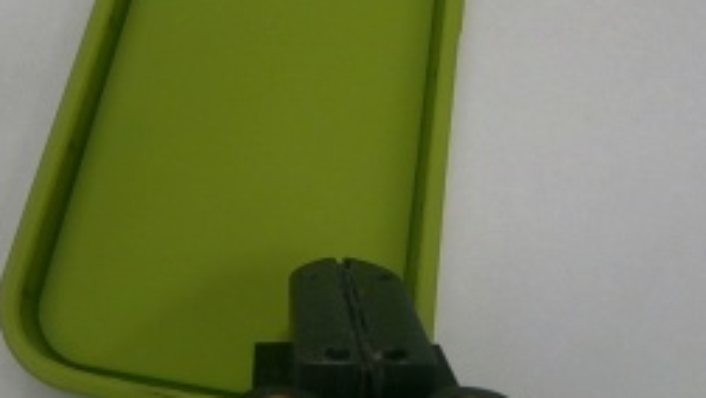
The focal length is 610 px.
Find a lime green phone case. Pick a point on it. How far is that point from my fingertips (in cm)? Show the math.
Where the fingertips would meet: at (330, 318), depth ~ 11.4 cm
Lime green phone case: at (245, 155), depth ~ 12.7 cm
Ahead = object depth - fingertip depth = 12.7 - 11.4 = 1.3 cm
Right of the fingertips ~ -1.7 cm
Down from the fingertips ~ -3.3 cm
Straight-line distance = sqrt(ahead**2 + right**2 + down**2) = sqrt(1.3**2 + (-1.7)**2 + (-3.3)**2) = 3.9 cm
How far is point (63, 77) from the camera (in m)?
0.130
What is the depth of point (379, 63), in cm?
13.7
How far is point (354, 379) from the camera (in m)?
0.072
